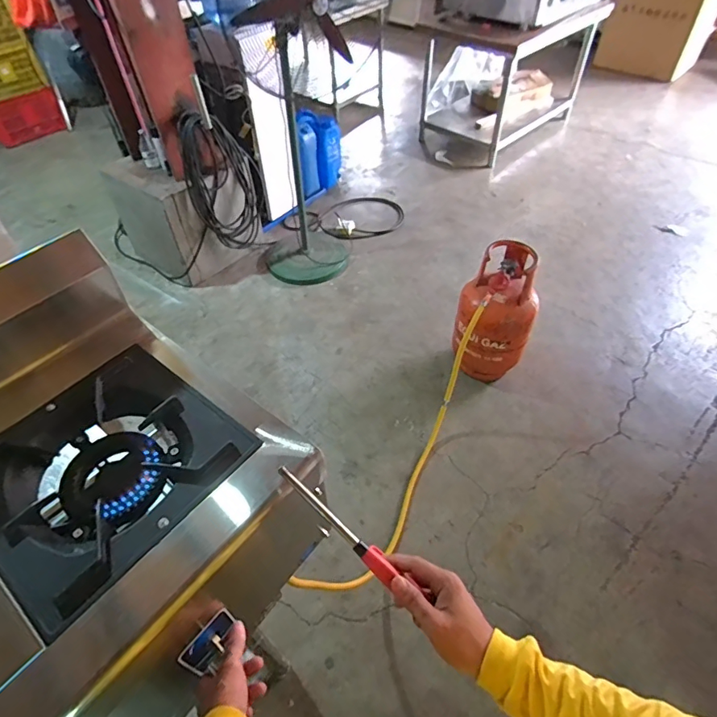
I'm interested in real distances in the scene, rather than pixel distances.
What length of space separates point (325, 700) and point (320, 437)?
0.82 meters

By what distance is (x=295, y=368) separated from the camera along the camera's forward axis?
6.567ft

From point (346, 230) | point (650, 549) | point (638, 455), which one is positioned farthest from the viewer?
point (346, 230)

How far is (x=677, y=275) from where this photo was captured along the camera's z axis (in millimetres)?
2367

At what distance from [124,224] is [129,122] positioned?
1.717 ft

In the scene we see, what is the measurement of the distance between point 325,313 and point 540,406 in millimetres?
1048

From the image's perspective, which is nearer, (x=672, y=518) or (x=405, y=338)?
(x=672, y=518)

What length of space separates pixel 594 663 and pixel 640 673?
111 millimetres

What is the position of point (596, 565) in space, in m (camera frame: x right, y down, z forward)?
(0.736, 0.639, 1.436)

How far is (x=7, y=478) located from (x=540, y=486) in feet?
5.02

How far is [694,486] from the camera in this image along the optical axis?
5.172 ft

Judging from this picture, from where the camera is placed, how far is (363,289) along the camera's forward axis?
235.5cm

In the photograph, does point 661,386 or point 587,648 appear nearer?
point 587,648

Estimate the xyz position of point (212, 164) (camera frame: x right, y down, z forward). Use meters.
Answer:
(-0.671, -0.890, 2.133)

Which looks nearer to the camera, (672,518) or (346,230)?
(672,518)

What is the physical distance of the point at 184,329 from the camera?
220.5 cm

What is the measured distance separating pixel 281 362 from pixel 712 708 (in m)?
1.73

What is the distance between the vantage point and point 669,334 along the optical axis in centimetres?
209.2

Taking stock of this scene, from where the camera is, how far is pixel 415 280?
7.628 feet

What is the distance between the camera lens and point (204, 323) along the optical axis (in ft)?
7.16

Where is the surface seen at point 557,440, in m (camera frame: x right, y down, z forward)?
(0.747, 0.306, 1.740)

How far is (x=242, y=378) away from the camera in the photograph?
199.8cm

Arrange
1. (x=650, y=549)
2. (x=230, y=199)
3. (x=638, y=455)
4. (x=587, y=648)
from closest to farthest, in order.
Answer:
(x=587, y=648), (x=650, y=549), (x=638, y=455), (x=230, y=199)
